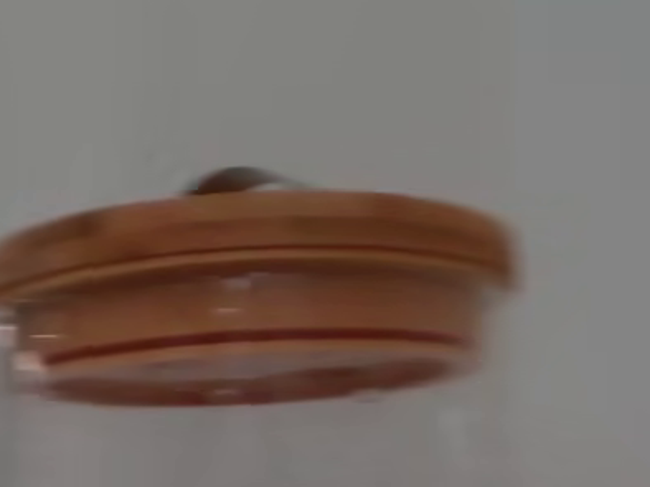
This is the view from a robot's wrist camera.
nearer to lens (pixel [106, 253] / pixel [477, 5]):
pixel [106, 253]
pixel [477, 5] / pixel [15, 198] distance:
0.22 m
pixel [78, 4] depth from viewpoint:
0.48 m
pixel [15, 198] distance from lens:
0.46 m
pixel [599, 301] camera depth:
0.40 m
